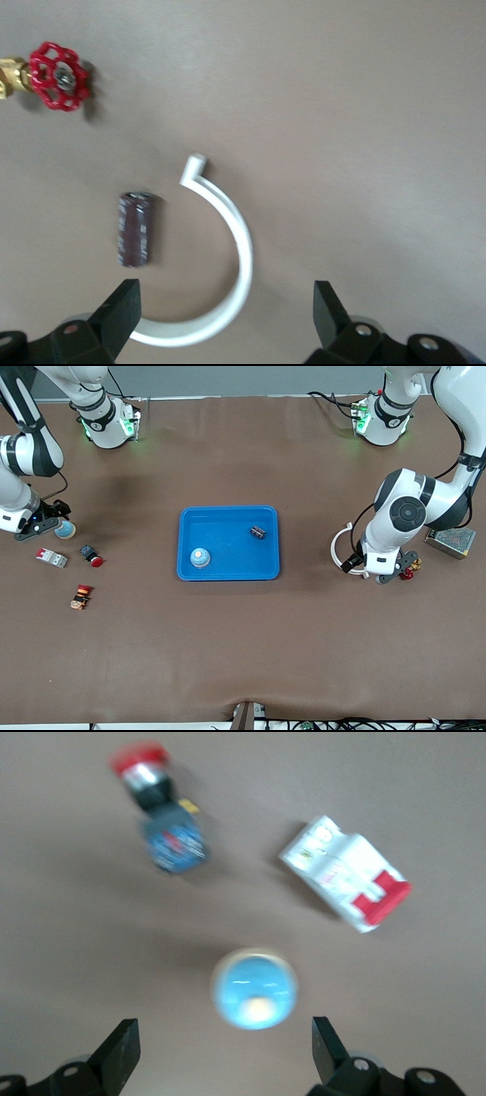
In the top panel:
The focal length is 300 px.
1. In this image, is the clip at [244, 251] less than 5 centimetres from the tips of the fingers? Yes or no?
No
